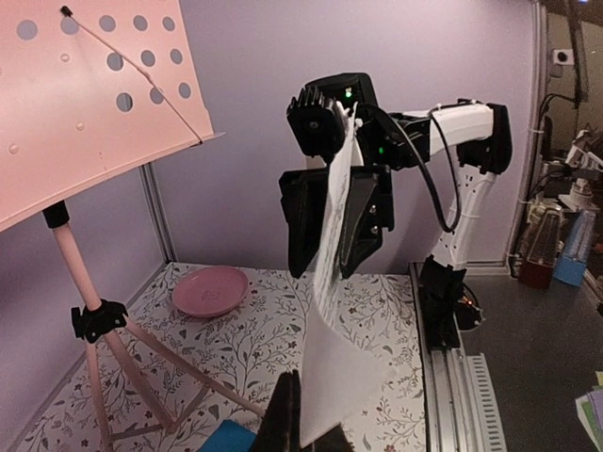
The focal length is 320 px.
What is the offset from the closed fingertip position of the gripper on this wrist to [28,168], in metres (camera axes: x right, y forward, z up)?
(-0.208, 0.090, 0.093)

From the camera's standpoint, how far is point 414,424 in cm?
42.6

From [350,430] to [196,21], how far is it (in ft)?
3.045

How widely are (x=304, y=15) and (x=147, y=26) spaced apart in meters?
0.466

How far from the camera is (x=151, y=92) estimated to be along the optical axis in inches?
11.38

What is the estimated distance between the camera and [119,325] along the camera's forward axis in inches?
12.05

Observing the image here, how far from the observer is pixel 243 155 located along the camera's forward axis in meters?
0.798

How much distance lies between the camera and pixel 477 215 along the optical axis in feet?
1.710

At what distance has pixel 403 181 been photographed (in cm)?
74.9

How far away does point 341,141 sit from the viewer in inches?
9.50

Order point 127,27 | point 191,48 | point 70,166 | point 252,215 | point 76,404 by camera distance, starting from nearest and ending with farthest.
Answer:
point 70,166 → point 127,27 → point 76,404 → point 191,48 → point 252,215

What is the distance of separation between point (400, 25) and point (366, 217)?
0.581m

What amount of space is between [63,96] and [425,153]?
14.93 inches

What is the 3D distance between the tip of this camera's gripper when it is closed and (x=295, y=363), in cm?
52.7

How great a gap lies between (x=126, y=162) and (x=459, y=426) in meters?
0.585

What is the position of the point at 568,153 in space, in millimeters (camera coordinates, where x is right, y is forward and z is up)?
(674, 594, 173)

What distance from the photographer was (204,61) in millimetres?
708

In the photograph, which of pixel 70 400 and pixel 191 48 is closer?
pixel 70 400

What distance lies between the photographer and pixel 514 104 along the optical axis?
1.974 ft

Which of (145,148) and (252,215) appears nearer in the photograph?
(145,148)

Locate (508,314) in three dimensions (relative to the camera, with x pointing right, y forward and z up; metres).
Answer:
(0.479, 0.607, -0.212)

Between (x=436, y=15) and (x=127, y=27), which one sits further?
(x=436, y=15)

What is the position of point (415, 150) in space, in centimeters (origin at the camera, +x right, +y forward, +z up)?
(12.8, 33.3, 8.0)

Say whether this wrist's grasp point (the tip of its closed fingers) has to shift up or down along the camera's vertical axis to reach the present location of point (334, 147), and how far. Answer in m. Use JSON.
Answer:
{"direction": "up", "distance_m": 0.111}

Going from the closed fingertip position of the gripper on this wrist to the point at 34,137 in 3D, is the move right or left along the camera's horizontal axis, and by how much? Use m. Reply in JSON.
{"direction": "left", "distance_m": 0.207}

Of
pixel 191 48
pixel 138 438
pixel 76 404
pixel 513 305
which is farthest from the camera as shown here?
pixel 191 48

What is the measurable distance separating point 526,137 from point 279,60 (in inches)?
24.46
